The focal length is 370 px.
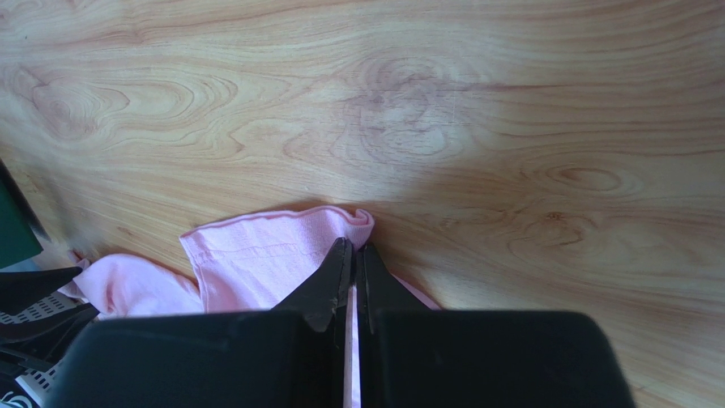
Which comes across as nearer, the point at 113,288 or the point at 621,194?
the point at 621,194

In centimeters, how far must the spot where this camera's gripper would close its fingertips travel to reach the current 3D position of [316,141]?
4.4

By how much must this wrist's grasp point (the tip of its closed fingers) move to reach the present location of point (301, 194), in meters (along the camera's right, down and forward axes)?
(-0.024, -0.021, 0.010)

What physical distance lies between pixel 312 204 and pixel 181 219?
122mm

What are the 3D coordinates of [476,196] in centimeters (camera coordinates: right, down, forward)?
(3.7, -0.2, 11.4)

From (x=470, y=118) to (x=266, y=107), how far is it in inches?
3.22

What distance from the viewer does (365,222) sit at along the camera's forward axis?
14.1 centimetres

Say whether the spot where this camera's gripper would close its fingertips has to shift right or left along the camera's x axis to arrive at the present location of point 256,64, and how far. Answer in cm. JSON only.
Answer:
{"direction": "left", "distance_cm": 3.8}

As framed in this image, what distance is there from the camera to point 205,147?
0.18 metres

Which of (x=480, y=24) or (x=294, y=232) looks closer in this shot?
(x=480, y=24)

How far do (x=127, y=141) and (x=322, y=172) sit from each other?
0.16 m

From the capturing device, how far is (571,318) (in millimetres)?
34

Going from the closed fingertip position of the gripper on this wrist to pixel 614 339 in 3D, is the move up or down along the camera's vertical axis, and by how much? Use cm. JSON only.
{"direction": "down", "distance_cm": 2.5}

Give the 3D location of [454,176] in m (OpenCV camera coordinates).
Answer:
(0.030, -0.008, 0.115)

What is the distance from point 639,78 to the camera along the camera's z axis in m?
0.08

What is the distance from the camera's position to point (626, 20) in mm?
76

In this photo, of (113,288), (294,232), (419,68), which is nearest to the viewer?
(419,68)

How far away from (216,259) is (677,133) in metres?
0.22

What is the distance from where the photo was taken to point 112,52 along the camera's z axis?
0.19 m

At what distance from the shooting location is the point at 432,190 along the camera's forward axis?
0.12m

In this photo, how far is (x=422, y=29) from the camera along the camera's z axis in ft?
0.33

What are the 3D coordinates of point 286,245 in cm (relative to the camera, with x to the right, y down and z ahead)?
(-3.5, 2.1, 17.7)

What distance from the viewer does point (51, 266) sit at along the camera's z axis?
56.9 cm

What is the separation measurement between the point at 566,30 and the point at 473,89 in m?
0.03

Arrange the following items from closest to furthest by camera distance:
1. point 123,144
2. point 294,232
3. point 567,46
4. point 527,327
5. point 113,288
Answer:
point 527,327, point 567,46, point 294,232, point 123,144, point 113,288

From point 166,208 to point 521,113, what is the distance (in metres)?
0.23

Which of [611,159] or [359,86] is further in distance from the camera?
[359,86]
